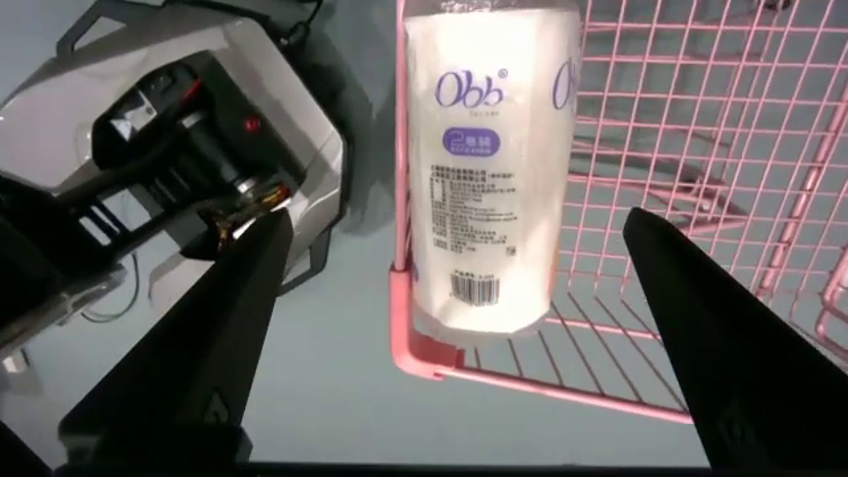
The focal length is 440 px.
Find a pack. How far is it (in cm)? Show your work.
Position in the image: (490, 160)
Edge pixels: (408, 170), (566, 170)
Span in the image = 566 - 408 = 158 px
Real span ≈ 7.2 cm
Distance = focal length * real span / span in the image = 440 * 7.2 / 158 = 20.1 cm
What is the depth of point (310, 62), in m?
0.820
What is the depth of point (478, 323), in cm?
22.6
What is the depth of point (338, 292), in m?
1.015
